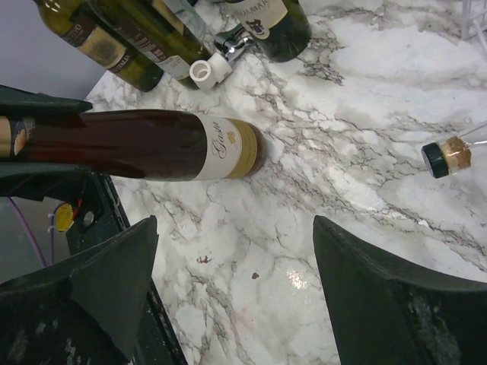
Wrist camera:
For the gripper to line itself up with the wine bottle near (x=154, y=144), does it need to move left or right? Left.
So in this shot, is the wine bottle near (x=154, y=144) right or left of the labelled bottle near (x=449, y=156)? Left.
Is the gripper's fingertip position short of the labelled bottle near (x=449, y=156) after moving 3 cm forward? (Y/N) Y.
